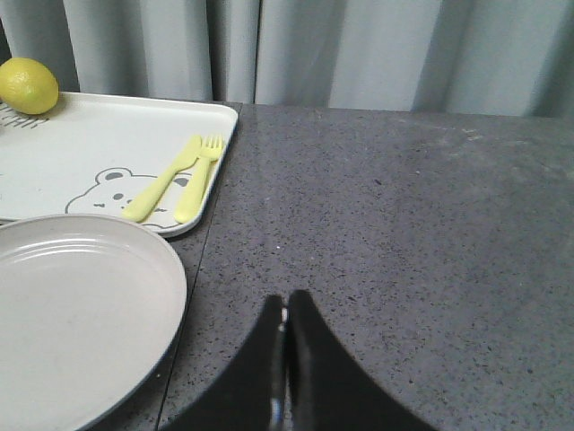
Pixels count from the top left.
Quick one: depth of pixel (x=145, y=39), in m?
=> 0.620
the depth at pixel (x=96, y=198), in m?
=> 0.432
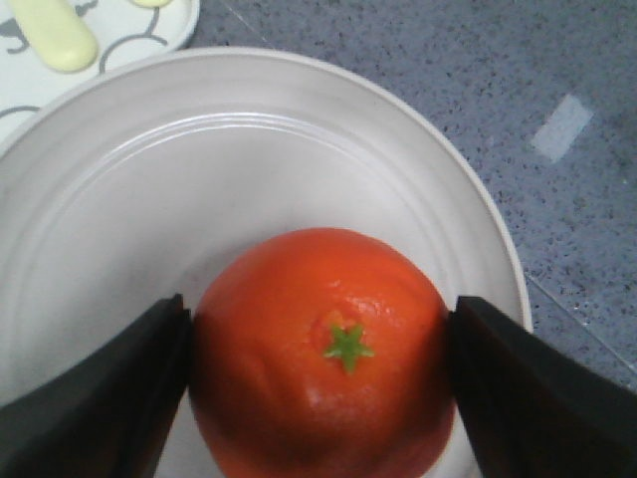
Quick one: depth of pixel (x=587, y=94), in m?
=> 0.251
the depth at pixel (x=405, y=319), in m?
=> 0.106
